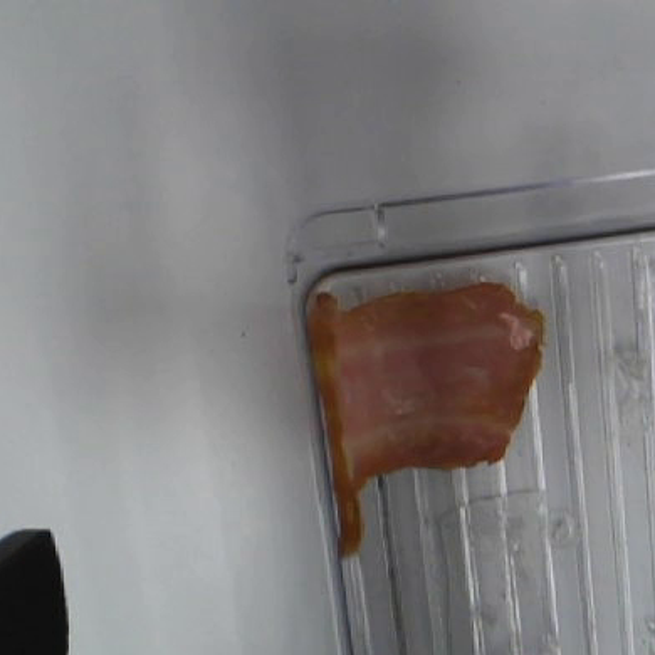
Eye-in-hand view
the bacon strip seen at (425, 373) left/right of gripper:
right
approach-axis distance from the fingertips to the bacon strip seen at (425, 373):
10.8 centimeters
